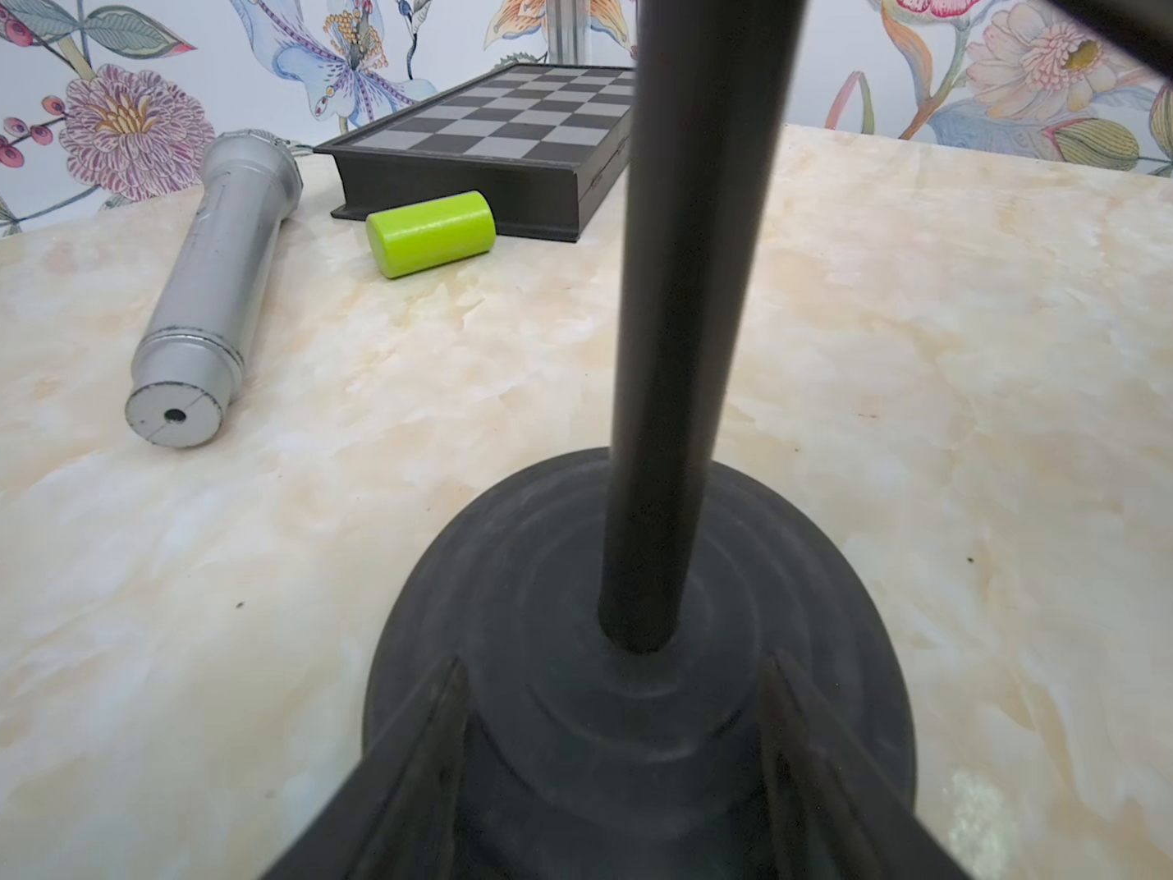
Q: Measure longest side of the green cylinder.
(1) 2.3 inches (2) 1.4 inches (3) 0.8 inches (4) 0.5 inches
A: (1)
